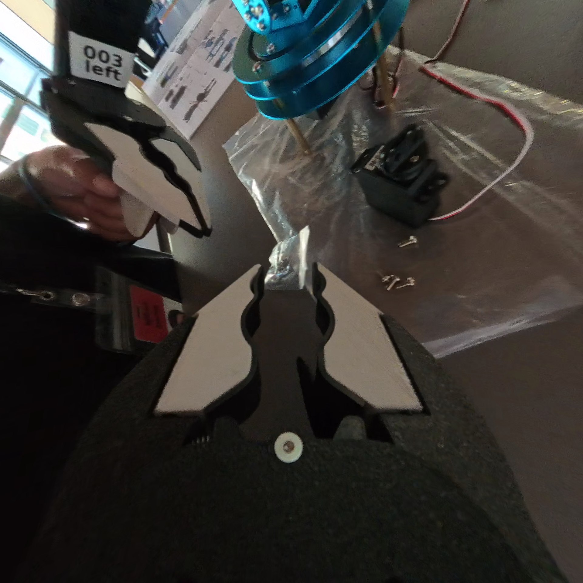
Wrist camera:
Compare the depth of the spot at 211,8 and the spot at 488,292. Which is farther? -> The spot at 211,8.
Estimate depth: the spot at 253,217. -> 23.7 centimeters.
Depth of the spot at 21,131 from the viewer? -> 229.8 centimeters.
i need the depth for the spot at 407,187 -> 12.1 centimeters.
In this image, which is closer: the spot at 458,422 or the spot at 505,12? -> The spot at 458,422.
